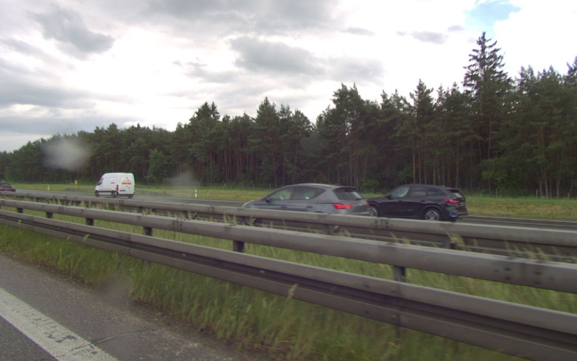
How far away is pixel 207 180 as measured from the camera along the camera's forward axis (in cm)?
7866

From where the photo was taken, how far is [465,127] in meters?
45.7

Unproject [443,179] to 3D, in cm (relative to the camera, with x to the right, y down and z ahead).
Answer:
(1855, -9, 4877)

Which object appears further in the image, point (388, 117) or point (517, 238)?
point (388, 117)

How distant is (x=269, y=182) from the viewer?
68.1m

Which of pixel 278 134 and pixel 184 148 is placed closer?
pixel 278 134

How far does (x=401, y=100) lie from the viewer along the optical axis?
56.2 m

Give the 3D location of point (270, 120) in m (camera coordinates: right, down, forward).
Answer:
(-2.78, -9.26, 64.28)

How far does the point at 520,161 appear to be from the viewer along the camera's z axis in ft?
136

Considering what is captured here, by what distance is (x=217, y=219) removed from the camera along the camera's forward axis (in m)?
8.87

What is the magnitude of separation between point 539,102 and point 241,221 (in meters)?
40.6

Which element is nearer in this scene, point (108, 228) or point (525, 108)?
point (108, 228)

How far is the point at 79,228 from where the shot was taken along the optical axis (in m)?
10.1

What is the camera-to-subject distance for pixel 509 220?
4.89 metres

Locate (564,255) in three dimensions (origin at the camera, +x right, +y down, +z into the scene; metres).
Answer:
(3.12, 0.82, 4.63)

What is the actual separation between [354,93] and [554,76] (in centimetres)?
2301

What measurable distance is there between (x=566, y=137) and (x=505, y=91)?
11.1 m

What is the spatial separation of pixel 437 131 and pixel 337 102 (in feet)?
51.3

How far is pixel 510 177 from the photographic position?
41571mm

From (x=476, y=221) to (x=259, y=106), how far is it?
64.5 m

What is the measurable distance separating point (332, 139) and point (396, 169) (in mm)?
12666

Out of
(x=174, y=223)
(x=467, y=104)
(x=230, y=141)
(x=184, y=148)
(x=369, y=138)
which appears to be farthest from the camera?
(x=184, y=148)

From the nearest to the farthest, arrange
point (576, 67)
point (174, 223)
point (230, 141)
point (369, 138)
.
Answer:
1. point (174, 223)
2. point (576, 67)
3. point (369, 138)
4. point (230, 141)
